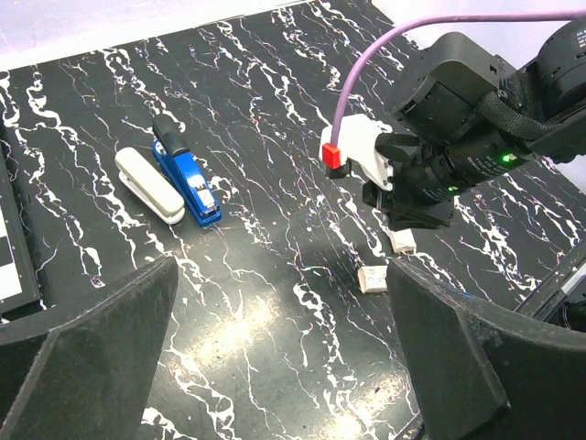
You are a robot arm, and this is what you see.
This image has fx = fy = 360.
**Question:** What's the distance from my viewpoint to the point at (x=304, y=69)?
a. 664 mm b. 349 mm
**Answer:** a

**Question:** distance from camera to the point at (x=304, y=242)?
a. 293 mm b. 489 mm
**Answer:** b

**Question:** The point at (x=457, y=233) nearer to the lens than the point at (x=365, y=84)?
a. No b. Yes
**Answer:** b

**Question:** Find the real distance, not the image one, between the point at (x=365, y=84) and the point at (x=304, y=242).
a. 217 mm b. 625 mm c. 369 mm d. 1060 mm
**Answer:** c

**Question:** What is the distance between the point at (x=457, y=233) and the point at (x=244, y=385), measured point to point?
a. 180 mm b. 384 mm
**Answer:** b

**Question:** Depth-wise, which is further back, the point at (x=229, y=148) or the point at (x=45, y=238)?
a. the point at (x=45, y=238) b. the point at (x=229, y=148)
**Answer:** b

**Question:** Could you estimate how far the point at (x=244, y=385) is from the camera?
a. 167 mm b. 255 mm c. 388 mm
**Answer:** c

